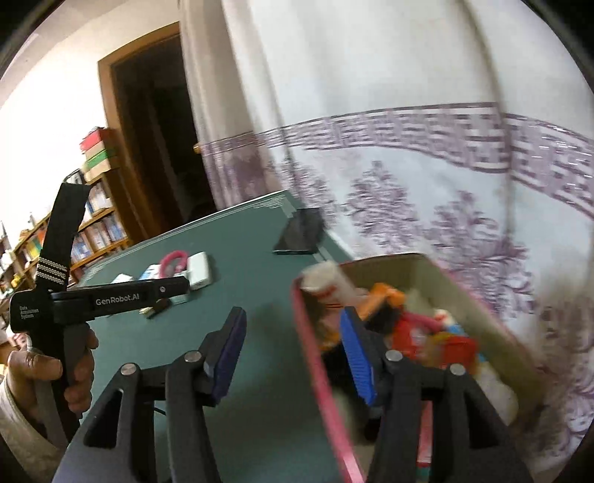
The spot at (281, 66) has a depth from the camera of 0.31 metres.
The spot at (191, 165) and the spot at (386, 152) sit about 3.23 metres from each other.
Looking through the camera, the spot at (191, 165) is about 2.84 metres away.
The depth of the spot at (386, 152) is 0.24 metres.
Between the spot at (258, 134) and the spot at (122, 377), the nearer to the camera turns out to be the spot at (122, 377).
In terms of distance to the camera, between the spot at (291, 276) and the spot at (204, 192) the larger belongs to the spot at (204, 192).
The straight-line distance between the spot at (281, 66) and the spot at (258, 134) is 0.46 metres.
The 3D distance between the spot at (204, 192) and the spot at (122, 377) comes to 3.45 metres.
